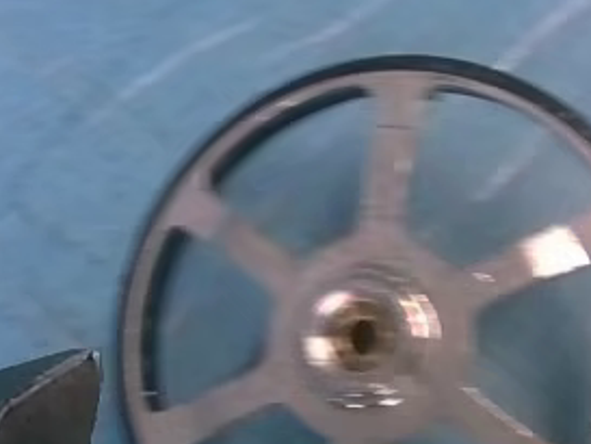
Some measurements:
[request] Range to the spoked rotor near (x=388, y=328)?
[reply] 117 millimetres
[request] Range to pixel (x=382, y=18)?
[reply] 173 millimetres
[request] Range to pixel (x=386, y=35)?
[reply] 171 millimetres
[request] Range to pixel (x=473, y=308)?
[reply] 116 millimetres
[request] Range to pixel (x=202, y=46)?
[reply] 176 millimetres
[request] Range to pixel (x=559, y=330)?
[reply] 139 millimetres
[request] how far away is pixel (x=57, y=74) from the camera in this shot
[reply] 178 millimetres
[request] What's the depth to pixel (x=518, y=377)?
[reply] 136 millimetres
